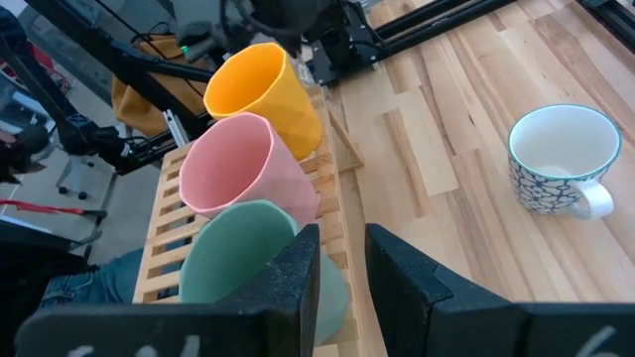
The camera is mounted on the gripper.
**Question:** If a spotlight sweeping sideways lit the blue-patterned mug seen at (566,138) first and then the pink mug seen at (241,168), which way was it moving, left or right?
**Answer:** left

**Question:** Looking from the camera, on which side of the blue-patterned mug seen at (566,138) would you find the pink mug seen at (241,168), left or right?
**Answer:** left

